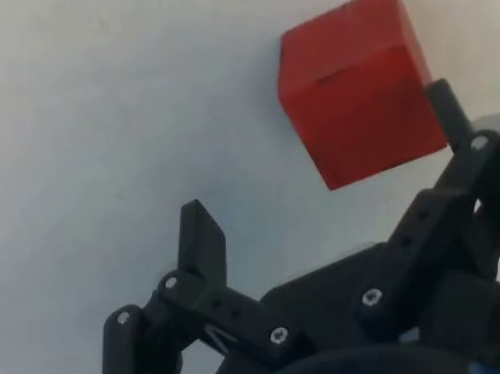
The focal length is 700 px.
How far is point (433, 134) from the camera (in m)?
0.252
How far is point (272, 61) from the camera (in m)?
0.299
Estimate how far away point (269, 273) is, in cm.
38.7
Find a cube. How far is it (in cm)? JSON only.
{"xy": [358, 86], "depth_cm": 24.2}
